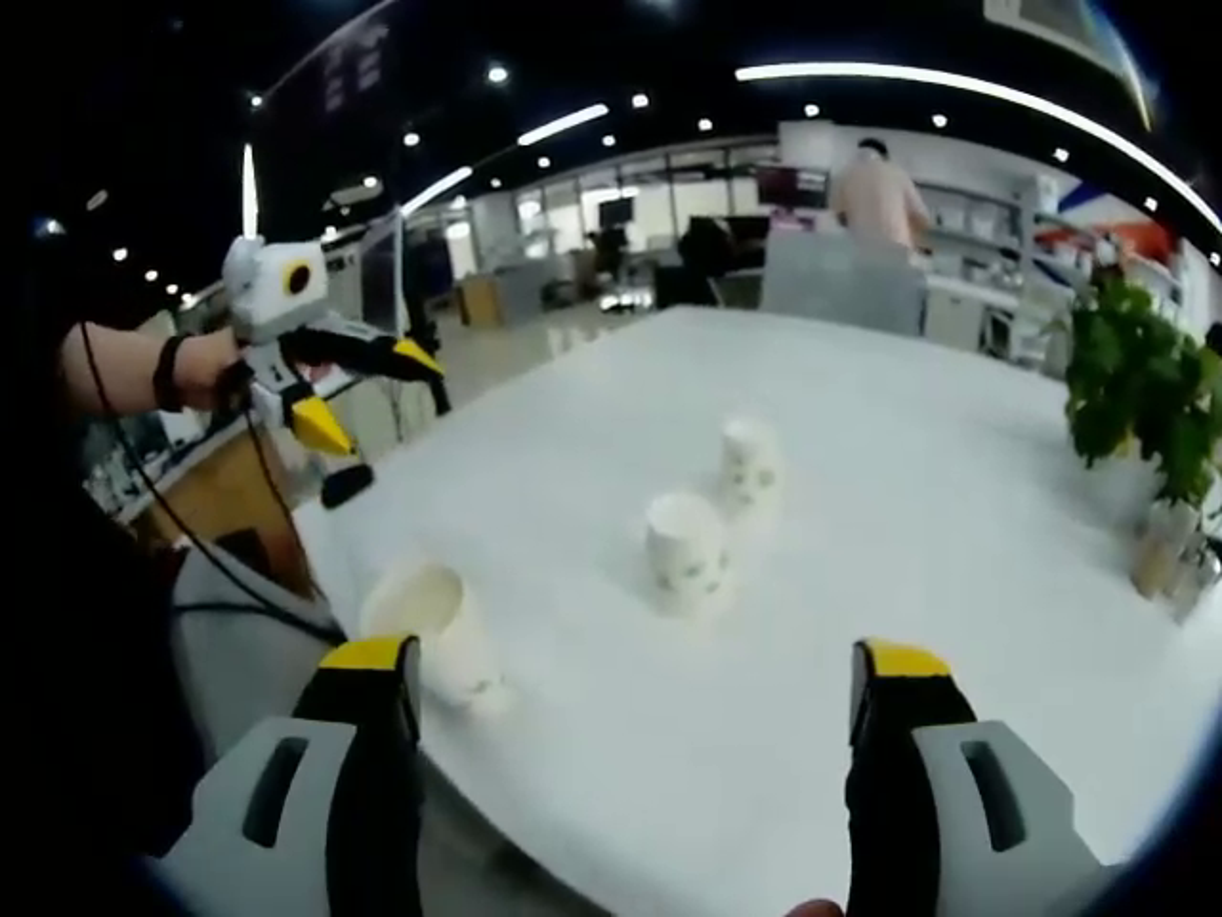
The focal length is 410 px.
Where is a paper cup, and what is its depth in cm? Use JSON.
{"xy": [753, 469], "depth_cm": 35.1}
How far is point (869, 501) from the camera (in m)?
0.374
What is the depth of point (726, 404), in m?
0.603
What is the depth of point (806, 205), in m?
2.343
